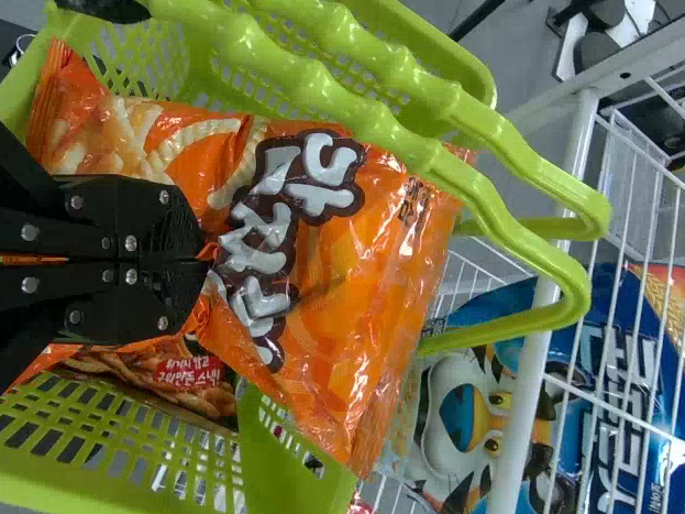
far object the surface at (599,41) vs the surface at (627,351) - the surface at (599,41)
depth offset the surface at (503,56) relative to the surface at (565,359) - 1318 millimetres
